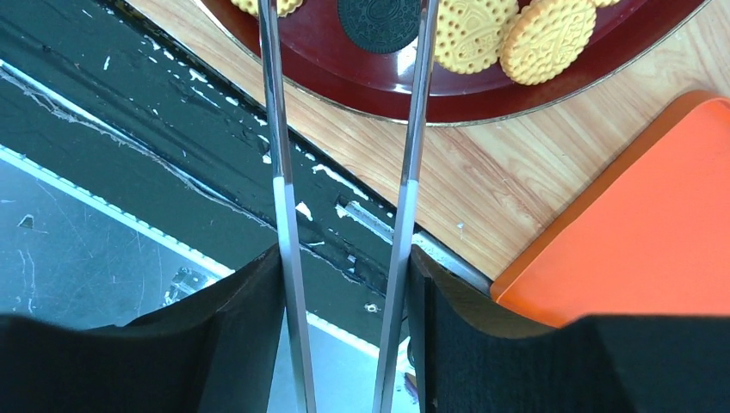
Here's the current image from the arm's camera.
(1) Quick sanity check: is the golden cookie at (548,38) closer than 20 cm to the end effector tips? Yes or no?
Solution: yes
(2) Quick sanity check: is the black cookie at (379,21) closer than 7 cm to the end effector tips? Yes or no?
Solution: no
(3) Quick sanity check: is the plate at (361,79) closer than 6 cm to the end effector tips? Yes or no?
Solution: no
